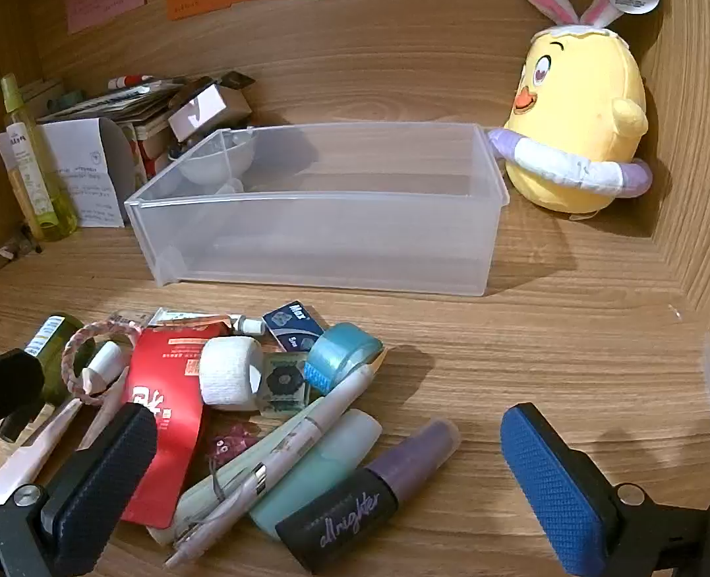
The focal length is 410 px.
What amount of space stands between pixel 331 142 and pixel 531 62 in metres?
0.21

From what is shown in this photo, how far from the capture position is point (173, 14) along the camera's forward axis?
1.268 ft

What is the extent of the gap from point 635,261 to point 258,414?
316 mm

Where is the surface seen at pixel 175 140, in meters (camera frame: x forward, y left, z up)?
(0.424, 0.209, 0.177)

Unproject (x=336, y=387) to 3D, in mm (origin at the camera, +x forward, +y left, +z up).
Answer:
(187, 8, -46)

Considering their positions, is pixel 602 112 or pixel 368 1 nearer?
pixel 602 112

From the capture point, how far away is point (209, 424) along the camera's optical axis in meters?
0.19

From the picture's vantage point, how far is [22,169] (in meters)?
0.34

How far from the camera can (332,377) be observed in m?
0.19

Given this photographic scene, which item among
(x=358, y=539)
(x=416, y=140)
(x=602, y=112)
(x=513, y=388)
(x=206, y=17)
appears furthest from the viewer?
(x=206, y=17)

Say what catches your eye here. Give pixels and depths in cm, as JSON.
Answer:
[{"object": "purple-capped bottle", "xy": [369, 500], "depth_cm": 14.2}]

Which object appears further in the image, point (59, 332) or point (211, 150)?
point (211, 150)

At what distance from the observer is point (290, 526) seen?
13.0 cm

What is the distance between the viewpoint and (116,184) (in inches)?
14.88

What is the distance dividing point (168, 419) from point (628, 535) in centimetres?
19.9

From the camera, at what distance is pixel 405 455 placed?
159 mm

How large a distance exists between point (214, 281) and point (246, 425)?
142 millimetres

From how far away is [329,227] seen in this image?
0.25 meters
